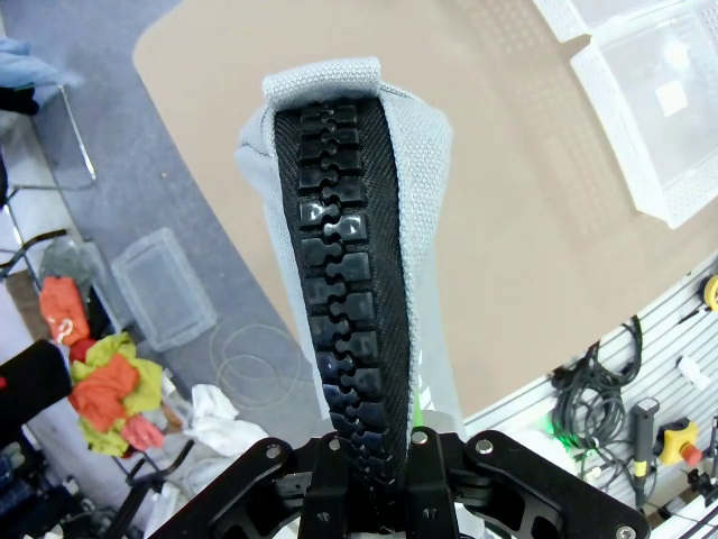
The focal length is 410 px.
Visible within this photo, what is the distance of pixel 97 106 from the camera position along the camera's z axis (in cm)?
122.0

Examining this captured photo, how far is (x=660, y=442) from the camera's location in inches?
24.38

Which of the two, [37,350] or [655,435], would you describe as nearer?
[655,435]

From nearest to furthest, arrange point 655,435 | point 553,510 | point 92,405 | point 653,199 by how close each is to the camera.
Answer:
point 553,510 → point 653,199 → point 655,435 → point 92,405

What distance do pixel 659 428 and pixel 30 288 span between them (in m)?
2.057

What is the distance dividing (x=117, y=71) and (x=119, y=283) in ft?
2.654

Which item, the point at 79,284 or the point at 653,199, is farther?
the point at 79,284

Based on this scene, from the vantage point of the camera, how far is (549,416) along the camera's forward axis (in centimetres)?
60.8

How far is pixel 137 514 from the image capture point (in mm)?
1563

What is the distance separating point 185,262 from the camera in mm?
1349

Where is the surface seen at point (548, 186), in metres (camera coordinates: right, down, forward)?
(0.202, -0.097, 0.405)

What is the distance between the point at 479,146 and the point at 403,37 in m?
0.139

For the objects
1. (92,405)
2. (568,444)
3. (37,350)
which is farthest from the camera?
(92,405)

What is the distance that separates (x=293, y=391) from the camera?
1.473 m

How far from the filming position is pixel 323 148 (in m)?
0.080

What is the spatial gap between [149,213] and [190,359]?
1.872 feet

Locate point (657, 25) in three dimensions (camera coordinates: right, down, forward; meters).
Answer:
(0.374, -0.317, 0.342)

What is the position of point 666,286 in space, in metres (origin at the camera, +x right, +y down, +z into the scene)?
(0.400, 0.014, 0.430)

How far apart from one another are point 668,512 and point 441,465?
3.333ft

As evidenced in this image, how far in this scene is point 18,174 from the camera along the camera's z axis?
1.284m

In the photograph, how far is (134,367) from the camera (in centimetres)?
126.8

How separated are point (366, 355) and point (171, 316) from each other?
1497 mm

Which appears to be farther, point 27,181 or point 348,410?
point 27,181
